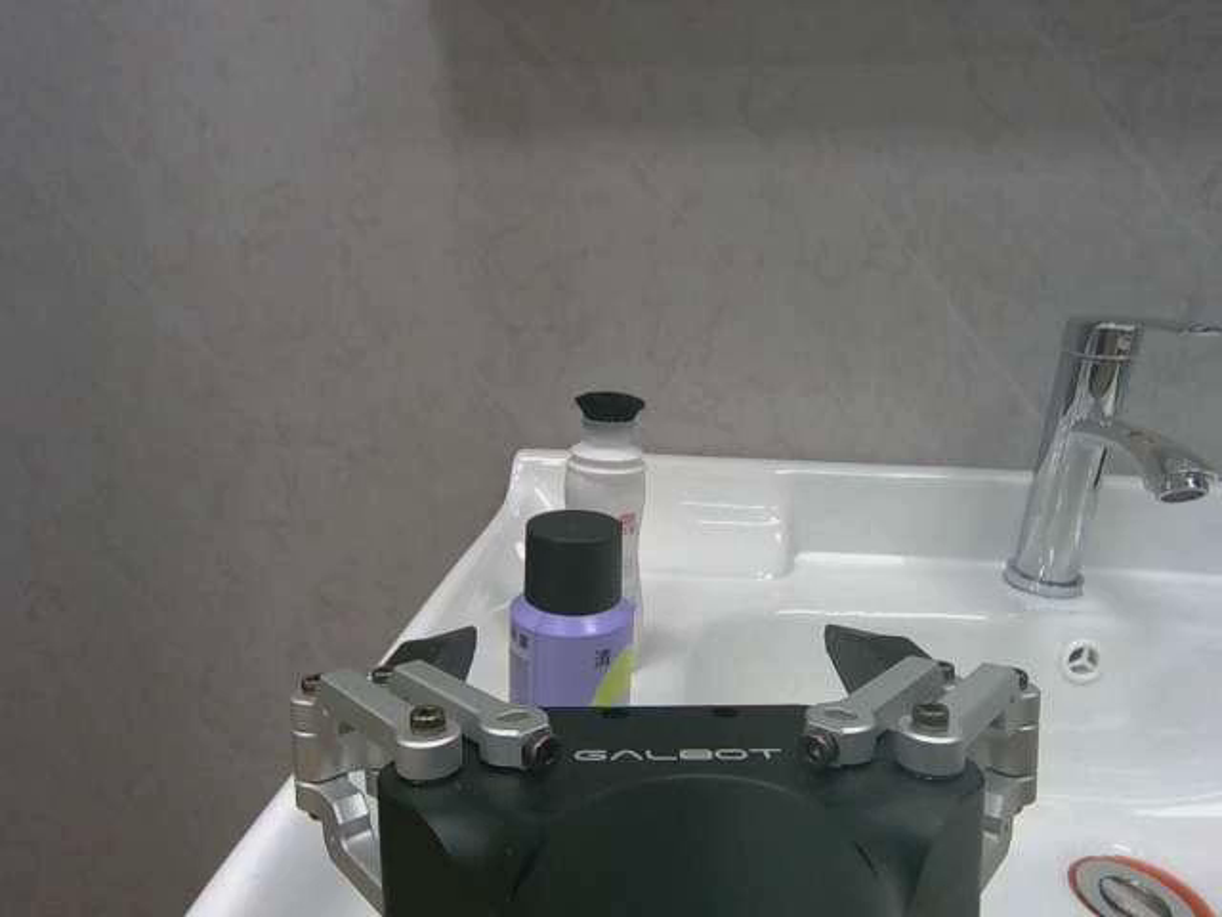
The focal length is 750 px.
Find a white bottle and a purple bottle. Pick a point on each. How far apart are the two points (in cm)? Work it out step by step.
White bottle: pixel (604, 472), depth ≈ 36.0 cm
Purple bottle: pixel (569, 619), depth ≈ 24.5 cm
Difference in the image plane ≈ 4.8 cm
Depth difference = 36.0 − 24.5 = 11.5 cm
Straight-line distance = √(difference in the image plane² + depth difference²) = √(4.8² + 11.5²) = 12.5 cm
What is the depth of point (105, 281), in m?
0.607
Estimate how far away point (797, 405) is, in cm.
58.7
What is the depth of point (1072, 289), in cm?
54.9
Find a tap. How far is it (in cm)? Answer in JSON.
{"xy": [1083, 428], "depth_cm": 48.3}
